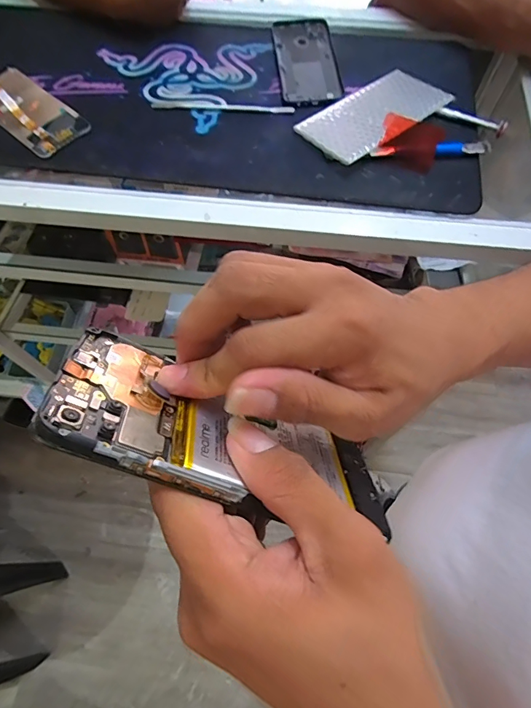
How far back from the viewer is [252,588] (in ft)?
0.448

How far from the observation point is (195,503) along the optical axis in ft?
0.511

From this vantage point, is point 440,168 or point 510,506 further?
point 440,168

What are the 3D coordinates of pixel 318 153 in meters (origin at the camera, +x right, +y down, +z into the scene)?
(0.058, -0.221, 0.461)

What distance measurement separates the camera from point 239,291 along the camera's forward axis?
16.8cm

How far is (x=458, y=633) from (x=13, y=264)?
70.4 centimetres

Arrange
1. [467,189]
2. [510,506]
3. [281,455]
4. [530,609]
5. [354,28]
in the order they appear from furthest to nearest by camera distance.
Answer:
[354,28] > [467,189] > [510,506] > [530,609] > [281,455]

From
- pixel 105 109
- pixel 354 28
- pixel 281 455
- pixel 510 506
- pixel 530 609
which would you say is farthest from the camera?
pixel 354 28

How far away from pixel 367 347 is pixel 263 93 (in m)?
0.450

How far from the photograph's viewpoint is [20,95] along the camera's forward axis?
494mm

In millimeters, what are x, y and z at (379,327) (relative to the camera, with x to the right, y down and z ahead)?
(49, -11, 178)

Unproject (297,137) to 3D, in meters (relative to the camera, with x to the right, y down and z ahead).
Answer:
(0.036, -0.243, 0.469)

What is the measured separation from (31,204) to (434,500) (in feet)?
1.578

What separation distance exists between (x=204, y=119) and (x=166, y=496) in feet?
1.518

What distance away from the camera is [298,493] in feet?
0.505

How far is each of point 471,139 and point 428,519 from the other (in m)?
0.403

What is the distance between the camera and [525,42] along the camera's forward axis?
49.5 centimetres

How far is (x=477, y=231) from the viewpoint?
0.418 metres

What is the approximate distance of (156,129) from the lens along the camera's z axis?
47.5 centimetres

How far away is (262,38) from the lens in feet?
1.767

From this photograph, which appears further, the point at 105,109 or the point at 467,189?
the point at 105,109

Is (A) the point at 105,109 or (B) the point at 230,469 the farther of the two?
(A) the point at 105,109

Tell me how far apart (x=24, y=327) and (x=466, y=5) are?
0.905 meters
